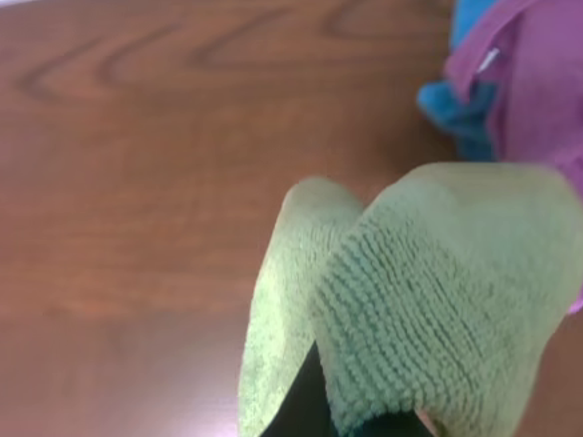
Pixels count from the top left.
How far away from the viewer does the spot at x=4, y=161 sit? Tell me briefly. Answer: Along the camera's viewing axis, the spot at x=4, y=161 is 48.7 centimeters out.
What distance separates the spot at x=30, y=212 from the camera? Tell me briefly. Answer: Seen from the camera, the spot at x=30, y=212 lies at a depth of 46.8 centimeters.
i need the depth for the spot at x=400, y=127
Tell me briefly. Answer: Looking through the camera, the spot at x=400, y=127 is about 37.6 centimeters away.
